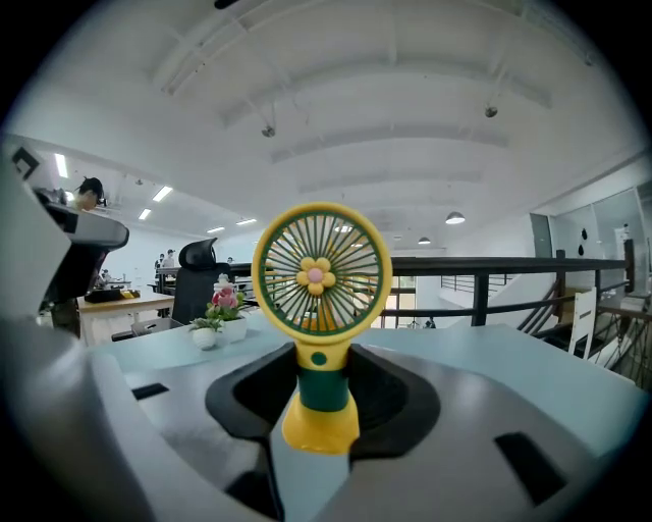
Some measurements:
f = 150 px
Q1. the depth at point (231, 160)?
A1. 7.2 feet.

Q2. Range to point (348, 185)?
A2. 13.1 feet.

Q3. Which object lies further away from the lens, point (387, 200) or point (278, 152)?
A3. Point (387, 200).

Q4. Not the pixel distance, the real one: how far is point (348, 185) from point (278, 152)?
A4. 6.7 feet.

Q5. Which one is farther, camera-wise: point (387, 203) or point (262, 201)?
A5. Point (387, 203).

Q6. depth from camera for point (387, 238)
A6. 19.4 feet.

